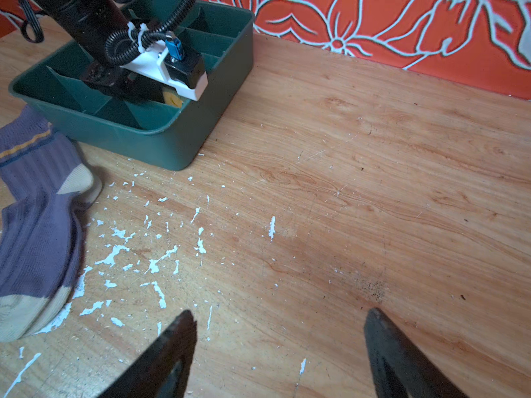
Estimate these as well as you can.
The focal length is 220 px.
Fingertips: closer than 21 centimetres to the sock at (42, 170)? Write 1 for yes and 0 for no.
0
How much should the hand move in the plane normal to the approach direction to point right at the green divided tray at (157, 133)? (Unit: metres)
It's 0.142 metres left and 0.028 metres up in the gripper's frame.
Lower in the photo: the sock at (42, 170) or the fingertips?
In the photo, the fingertips appear lower than the sock at (42, 170).
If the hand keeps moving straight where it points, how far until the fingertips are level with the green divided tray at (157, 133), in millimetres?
Looks like 203 millimetres.
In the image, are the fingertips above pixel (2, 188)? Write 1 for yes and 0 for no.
0.
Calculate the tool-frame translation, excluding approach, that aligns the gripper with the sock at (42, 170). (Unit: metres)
To center the sock at (42, 170) on the tool axis, the gripper moves 0.330 metres left and 0.027 metres down.
